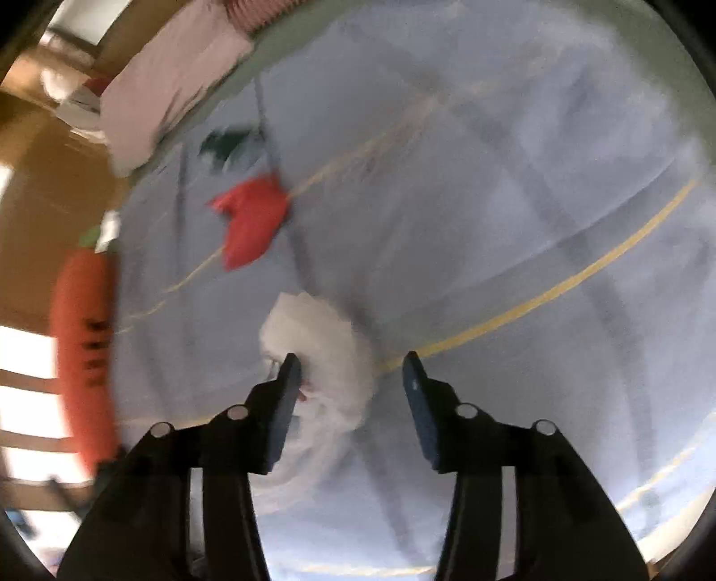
1. please estimate depth for the surface at x=459, y=368
In cm, please.
13.4 centimetres
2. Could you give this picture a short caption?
A black gripper hovers over a crumpled whitish item on a grey-blue cloth with yellow lines.
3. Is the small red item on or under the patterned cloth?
On
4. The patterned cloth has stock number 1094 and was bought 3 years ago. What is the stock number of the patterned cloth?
The patterned cloth's stock number is 1094.
5. Along the optical axis, what's the offset from the surface at x=521, y=146 to the surface at x=361, y=149 (cm)?
5.5 centimetres
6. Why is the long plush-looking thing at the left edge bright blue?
It isn't blue; the long plush-looking thing at the left edge is orange.
7. Compute the depth of the red wrapper at x=250, y=219 in camera coordinates. In cm, please.
18.7 centimetres
